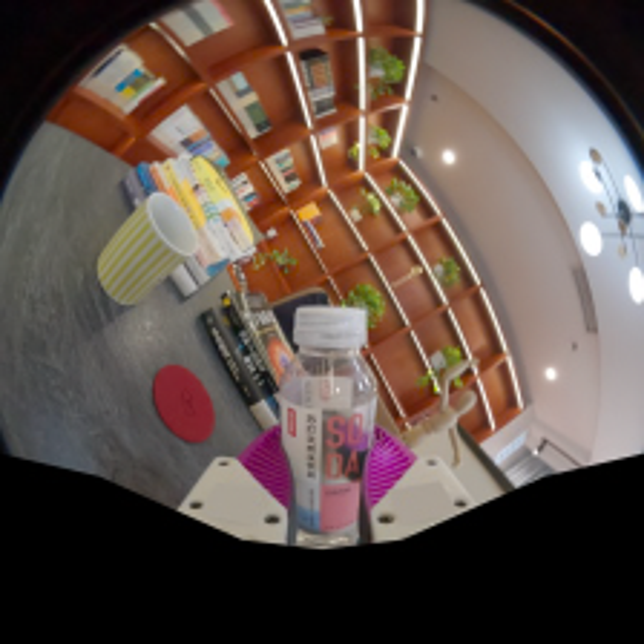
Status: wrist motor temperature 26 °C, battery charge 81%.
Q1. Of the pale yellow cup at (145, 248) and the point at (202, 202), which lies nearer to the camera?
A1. the pale yellow cup

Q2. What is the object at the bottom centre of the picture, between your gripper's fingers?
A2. A clear plastic bottle

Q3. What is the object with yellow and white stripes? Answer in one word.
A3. Cup

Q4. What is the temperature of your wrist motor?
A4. 26 °C

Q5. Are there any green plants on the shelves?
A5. Yes, there are several green plants on the shelves.

